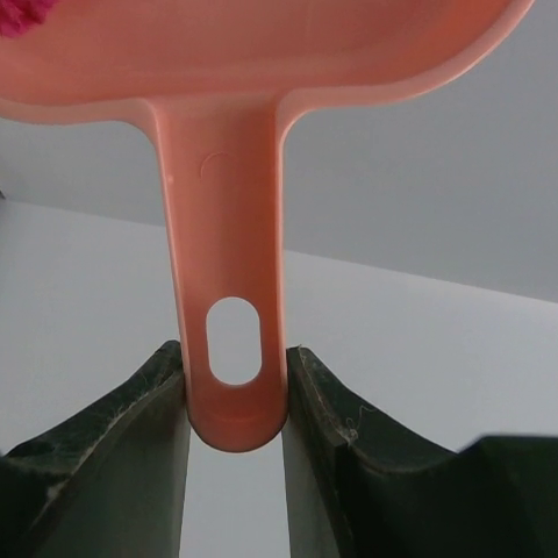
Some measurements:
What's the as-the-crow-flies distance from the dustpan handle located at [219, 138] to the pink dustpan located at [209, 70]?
2.2 cm
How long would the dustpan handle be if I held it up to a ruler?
8.8 cm
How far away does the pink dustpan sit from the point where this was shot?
12.4 cm
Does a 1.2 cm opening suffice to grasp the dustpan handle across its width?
No
